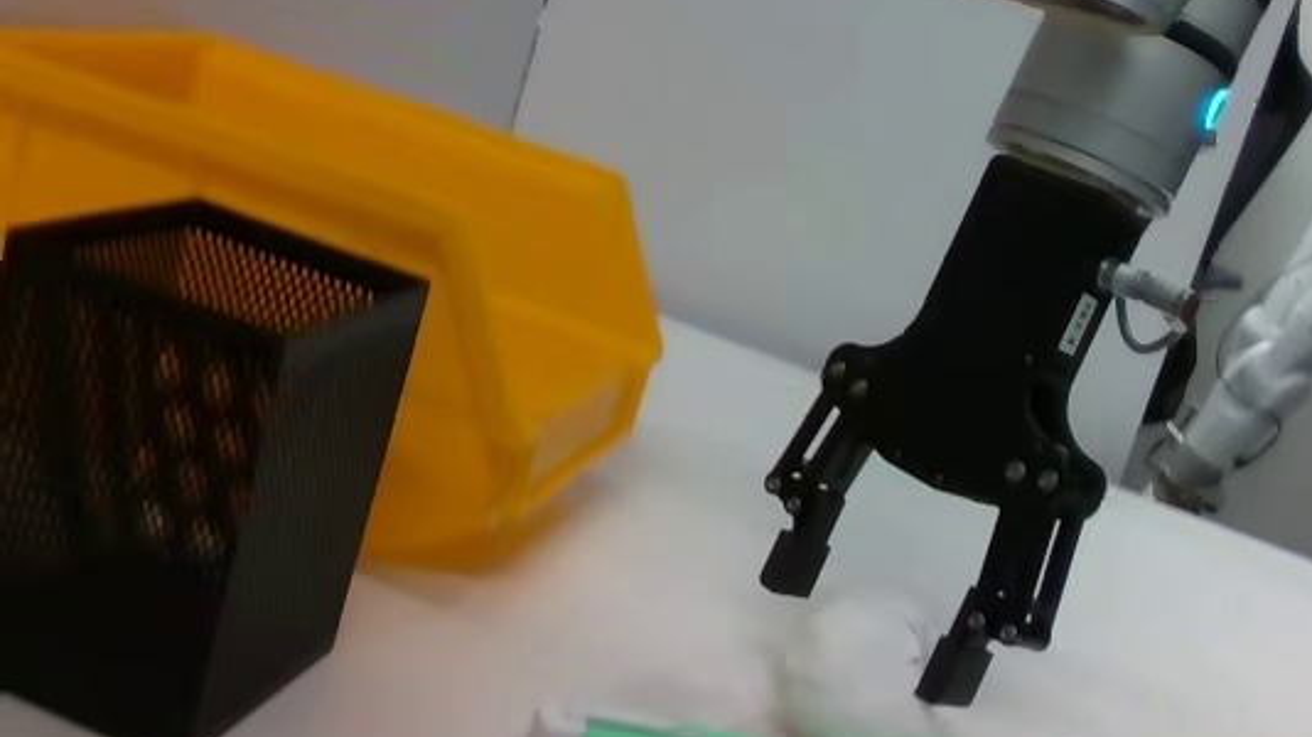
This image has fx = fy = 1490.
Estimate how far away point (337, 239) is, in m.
0.448
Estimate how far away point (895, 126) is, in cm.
84.1
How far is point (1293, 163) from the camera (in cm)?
262.6
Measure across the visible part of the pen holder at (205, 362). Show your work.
Actual size ≈ 13.2 cm
Edge pixels: (94, 729), (232, 211)
Size in pixels = sqrt((232 - 94)^2 + (729 - 211)^2) = 536 px
